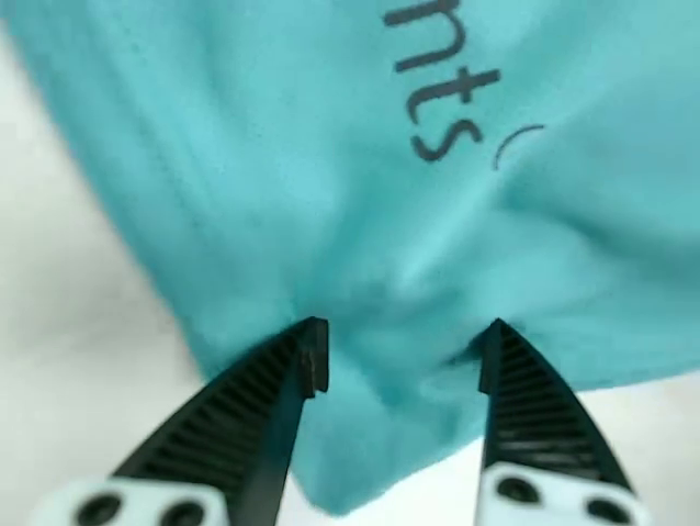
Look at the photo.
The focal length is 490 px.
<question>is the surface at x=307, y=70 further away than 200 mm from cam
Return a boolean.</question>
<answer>False</answer>
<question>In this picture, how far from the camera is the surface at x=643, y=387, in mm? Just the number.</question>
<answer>141</answer>
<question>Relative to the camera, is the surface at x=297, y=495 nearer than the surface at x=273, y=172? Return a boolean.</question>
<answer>False</answer>
